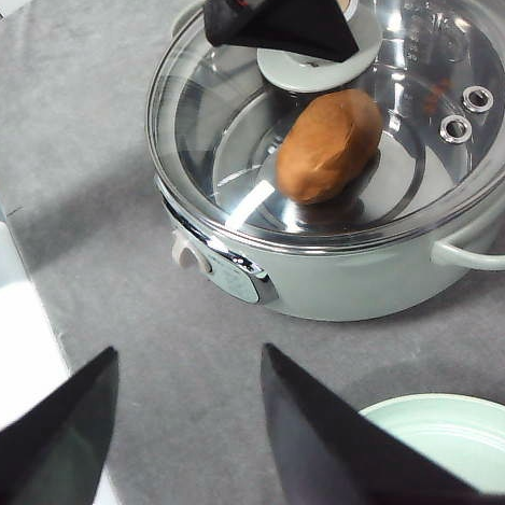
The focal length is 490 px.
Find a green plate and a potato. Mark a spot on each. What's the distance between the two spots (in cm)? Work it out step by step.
Green plate: at (472, 435), depth ≈ 31.1 cm
Potato: at (333, 139), depth ≈ 33.1 cm
Difference across the image ≈ 21.0 cm
Depth difference = 33.1 − 31.1 = 2.0 cm
Total distance = √(difference across the image² + depth difference²) = √(21.0² + 2.0²) = 21.1 cm
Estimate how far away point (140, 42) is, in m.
0.592
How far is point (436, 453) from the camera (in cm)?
31.5
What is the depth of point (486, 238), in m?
0.277
